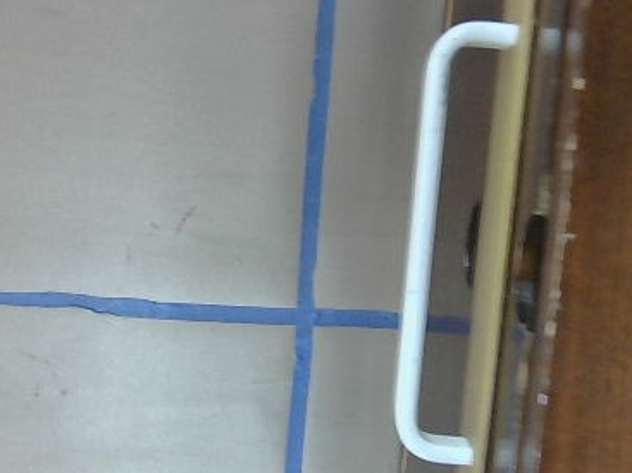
- Please tell me the depth of point column 624, row 286 as seen from the camera. Use cm. Leave out the unit.
= 24.6
- Work out how far point column 341, row 353 is from point column 365, row 159. Use cm. Leave out the unit.
= 11.3
- Please tell me the depth of point column 74, row 410 as seen from the camera. Use cm. Leave out the unit.
= 45.3
- Give me the range from the camera to point column 365, row 159. Use cm. Leave out the unit.
= 45.0
